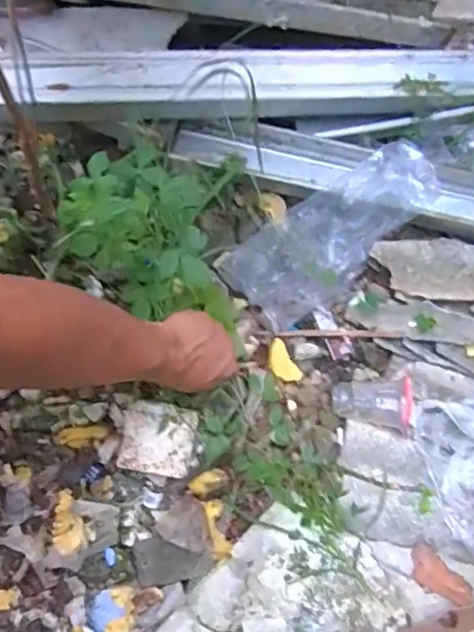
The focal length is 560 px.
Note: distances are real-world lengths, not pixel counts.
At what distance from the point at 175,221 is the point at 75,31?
35.1 centimetres

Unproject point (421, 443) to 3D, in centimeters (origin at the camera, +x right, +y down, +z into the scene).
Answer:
(21.4, 14.9, 64.4)

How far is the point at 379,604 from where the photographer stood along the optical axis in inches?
23.24

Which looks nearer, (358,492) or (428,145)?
(358,492)

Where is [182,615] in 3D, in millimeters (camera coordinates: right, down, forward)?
(-55, 303, 550)

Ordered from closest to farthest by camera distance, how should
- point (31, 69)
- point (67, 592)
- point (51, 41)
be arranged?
point (67, 592)
point (31, 69)
point (51, 41)

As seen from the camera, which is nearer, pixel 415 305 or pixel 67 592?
pixel 67 592

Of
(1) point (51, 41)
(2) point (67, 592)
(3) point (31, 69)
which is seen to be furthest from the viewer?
(1) point (51, 41)

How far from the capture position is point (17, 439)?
23.99 inches

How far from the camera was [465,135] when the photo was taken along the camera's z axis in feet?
2.530

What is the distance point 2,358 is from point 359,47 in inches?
25.04

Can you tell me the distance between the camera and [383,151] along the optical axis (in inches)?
27.53

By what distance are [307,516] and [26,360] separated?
385mm

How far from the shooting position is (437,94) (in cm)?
73.7

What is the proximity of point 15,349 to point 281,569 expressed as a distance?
0.413 meters

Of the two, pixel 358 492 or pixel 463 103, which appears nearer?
pixel 358 492

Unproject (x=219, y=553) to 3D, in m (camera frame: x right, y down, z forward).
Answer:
(-0.019, 0.259, 0.597)

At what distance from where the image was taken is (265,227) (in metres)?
0.728

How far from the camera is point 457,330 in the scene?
686 mm

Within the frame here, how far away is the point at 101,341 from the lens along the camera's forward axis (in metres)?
0.386

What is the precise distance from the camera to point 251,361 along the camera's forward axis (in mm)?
673

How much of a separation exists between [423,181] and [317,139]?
15.0 centimetres

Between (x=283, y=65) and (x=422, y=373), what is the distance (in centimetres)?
41.6
